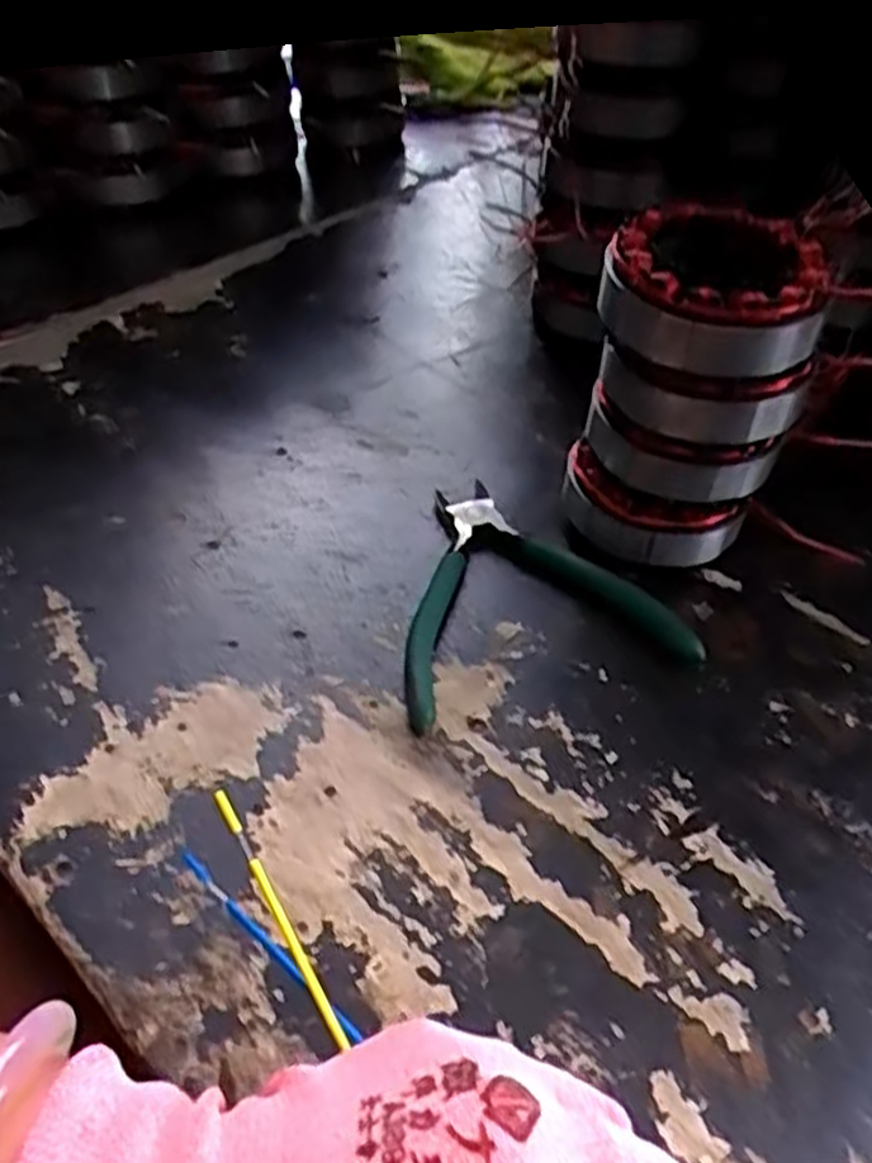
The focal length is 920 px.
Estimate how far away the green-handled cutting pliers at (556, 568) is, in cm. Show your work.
Edges: (404, 649), (705, 649)
True size across the view ≈ 14.2 cm
Size in pixels = 705 − 404 = 301 px
Distance = focal length × true size ÷ size in pixels = 920 × 14.2 ÷ 301 = 43.4 cm
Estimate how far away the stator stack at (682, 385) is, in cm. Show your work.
Edges: (732, 207), (662, 568)
True size across the view ≈ 16.4 cm
Size in pixels = √((732 − 662)² + (568 − 207)²) = 368 px
Distance = focal length × true size ÷ size in pixels = 920 × 16.4 ÷ 368 = 41.0 cm
